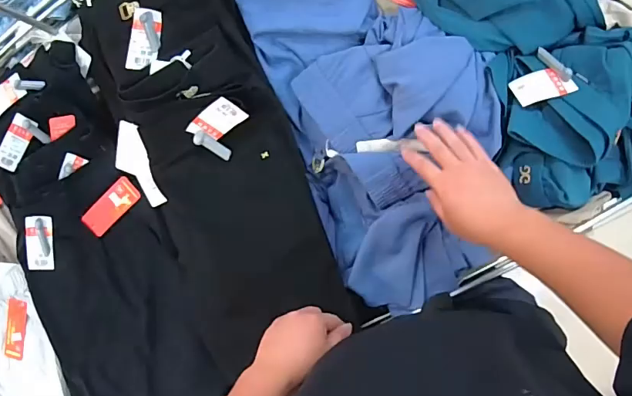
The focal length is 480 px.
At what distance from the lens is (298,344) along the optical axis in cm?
52.4

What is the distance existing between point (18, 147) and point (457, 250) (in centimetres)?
70.8

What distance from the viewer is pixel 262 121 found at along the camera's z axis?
0.659 m

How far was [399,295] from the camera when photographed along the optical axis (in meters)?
0.642

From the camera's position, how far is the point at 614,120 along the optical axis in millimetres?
537

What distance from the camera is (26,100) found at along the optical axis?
667mm

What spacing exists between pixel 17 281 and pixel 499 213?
78.9 centimetres

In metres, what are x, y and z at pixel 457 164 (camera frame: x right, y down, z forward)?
(0.161, -0.041, 0.531)

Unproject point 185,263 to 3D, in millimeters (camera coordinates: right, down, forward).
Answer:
(-198, 92, 690)

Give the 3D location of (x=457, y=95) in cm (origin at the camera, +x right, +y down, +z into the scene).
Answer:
(17.8, -13.7, 58.8)

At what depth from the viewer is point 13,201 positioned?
68.0 centimetres

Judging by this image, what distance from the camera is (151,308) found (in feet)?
2.268

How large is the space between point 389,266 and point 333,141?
187mm

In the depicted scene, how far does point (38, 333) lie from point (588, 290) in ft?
2.721

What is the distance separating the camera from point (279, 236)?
65.8 cm

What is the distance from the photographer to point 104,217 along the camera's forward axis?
713 mm

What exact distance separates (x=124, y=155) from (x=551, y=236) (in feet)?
1.943
